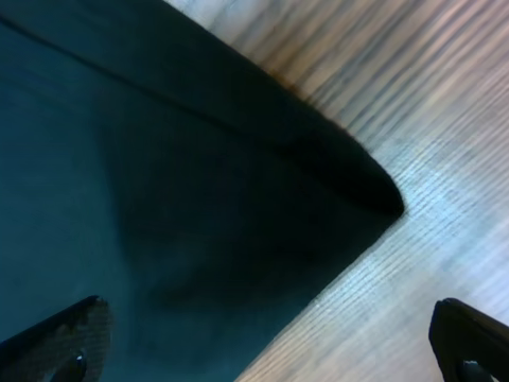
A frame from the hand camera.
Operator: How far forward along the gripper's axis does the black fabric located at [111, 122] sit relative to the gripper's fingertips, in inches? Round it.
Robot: 2 inches or so.
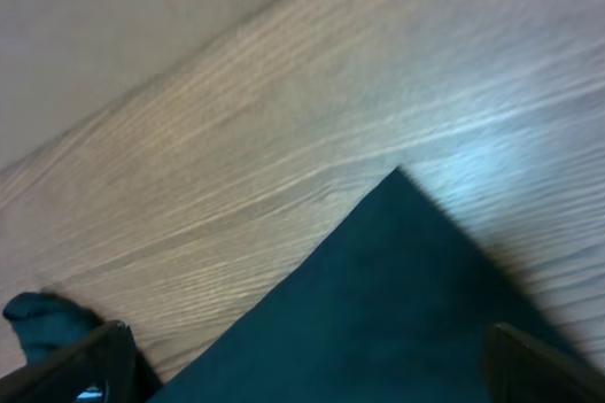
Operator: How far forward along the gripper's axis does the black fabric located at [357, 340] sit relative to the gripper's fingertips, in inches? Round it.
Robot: 6 inches or so.
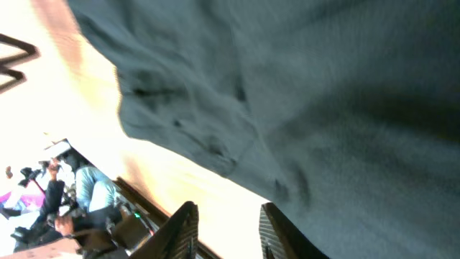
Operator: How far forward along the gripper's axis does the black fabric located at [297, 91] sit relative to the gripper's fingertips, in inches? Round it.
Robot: 3 inches or so.
